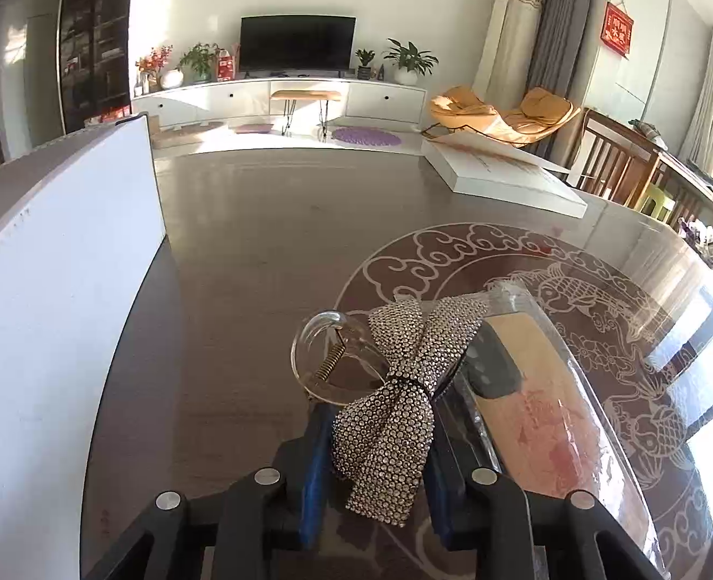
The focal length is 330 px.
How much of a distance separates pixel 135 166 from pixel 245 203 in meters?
0.130

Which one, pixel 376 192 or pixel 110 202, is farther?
pixel 376 192

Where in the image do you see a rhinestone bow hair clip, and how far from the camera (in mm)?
[401, 403], 101 mm

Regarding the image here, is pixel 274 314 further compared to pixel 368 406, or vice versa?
pixel 274 314

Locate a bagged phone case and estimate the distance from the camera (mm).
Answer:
[536,408], 143 mm

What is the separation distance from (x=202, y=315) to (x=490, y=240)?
0.799 ft

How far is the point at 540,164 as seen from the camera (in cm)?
43.0

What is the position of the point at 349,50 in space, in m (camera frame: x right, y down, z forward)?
(-0.078, -1.940, 2.189)

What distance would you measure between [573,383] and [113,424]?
0.248 meters

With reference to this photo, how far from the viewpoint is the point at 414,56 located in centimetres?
220.9

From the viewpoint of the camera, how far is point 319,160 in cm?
39.2

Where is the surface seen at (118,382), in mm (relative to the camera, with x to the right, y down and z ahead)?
(-130, 45, 142)

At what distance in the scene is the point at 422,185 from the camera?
1.187ft

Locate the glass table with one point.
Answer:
[250,289]

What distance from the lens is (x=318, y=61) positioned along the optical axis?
222.6cm

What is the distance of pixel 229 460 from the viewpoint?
0.123 m

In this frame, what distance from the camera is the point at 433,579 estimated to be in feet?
0.298

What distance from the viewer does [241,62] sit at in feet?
6.971

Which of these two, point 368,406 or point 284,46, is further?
point 284,46

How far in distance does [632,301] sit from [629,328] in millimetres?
56
